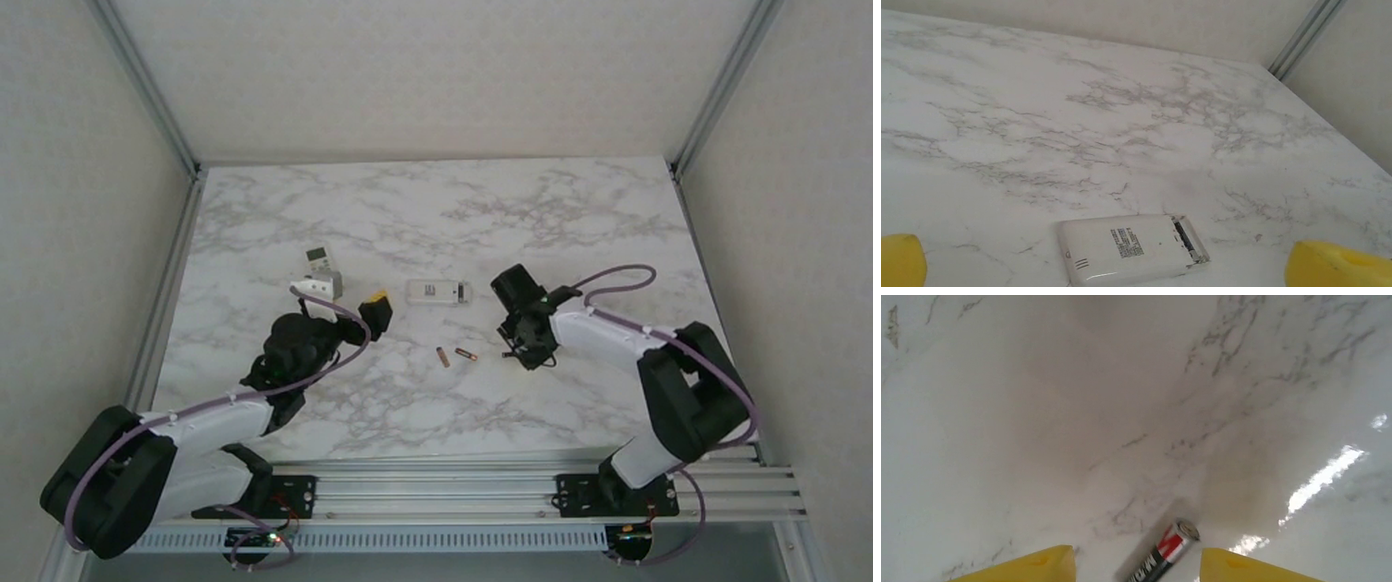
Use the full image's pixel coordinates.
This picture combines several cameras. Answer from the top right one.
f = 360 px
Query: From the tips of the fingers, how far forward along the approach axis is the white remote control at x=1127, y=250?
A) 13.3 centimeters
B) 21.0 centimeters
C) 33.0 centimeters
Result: A)
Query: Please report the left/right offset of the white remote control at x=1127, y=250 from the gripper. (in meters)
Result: right: 0.016 meters
